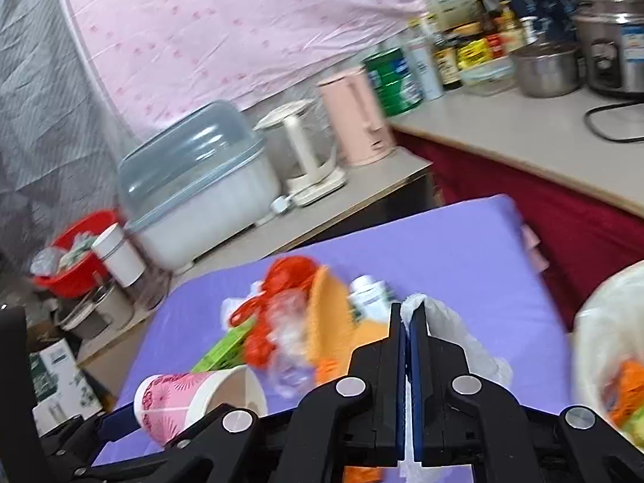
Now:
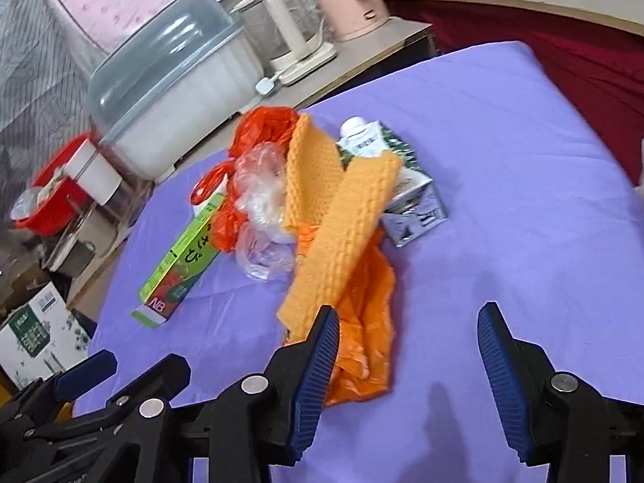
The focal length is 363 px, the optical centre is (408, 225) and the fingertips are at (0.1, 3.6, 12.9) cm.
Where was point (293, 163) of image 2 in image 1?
[314, 309]
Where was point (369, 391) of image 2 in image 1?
[368, 479]
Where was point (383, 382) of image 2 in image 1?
[377, 474]
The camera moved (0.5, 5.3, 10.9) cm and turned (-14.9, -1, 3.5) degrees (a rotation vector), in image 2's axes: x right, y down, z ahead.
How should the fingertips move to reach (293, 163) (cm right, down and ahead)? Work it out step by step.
In image 1: (314, 309)
Lens distortion: too large to triangulate
Estimated depth ~ 31.8 cm
Right of the camera ~ -10.5 cm
Down from the camera ~ -5.7 cm
Offset = (right, down, depth) - fingertips = (-10.5, -5.7, 31.8) - (0.1, 3.6, 12.9) = (-10.6, -9.3, 18.9) cm
Would closing now pinch that exact spot? no
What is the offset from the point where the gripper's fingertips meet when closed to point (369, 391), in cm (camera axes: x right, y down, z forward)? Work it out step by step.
In image 1: (368, 479)
Lens distortion: too large to triangulate
Estimated depth ~ 19.4 cm
Right of the camera ~ -2.3 cm
Down from the camera ~ 9.7 cm
Offset = (right, down, depth) - fingertips = (-2.3, 9.7, 19.4) - (0.1, 3.6, 12.9) = (-2.4, 6.1, 6.5) cm
Would closing now pinch that exact spot? no
